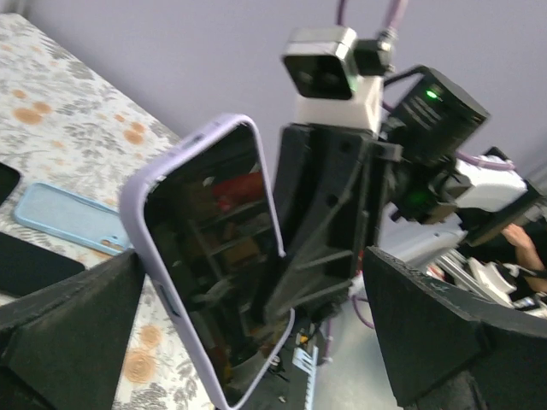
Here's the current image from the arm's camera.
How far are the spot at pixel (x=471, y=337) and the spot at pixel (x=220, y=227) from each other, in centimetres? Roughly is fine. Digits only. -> 11
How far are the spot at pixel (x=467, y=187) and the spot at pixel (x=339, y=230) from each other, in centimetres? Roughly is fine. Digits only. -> 18
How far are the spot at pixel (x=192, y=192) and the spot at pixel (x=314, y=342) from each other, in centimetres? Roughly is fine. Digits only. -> 56
